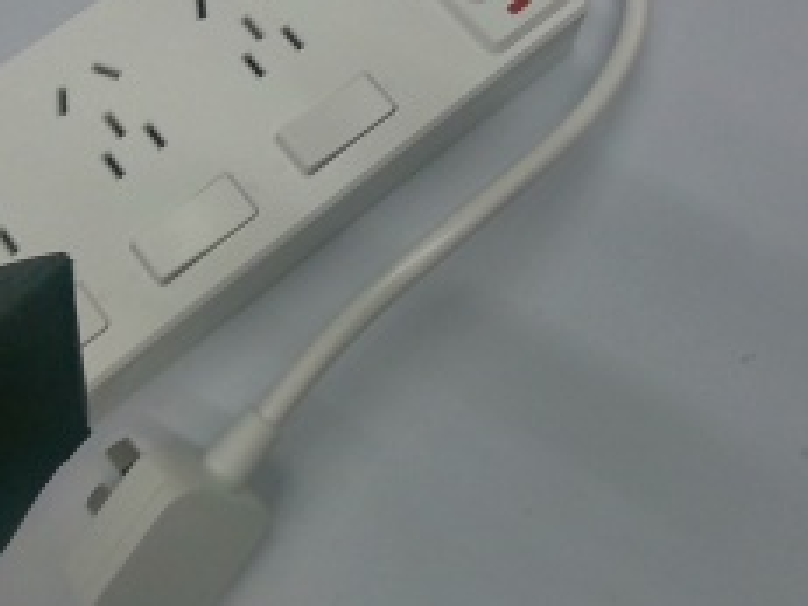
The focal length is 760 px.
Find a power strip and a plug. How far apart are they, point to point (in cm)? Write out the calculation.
Power strip: at (211, 117), depth ≈ 19.5 cm
Plug: at (162, 551), depth ≈ 15.4 cm
Difference across the image ≈ 9.4 cm
Depth difference = 19.5 - 15.4 = 4.1 cm
Straight-line distance = √(difference across the image² + depth difference²) = √(9.4² + 4.1²) = 10.3 cm
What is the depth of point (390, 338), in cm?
20.0
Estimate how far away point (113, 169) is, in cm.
19.1
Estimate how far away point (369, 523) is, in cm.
18.7
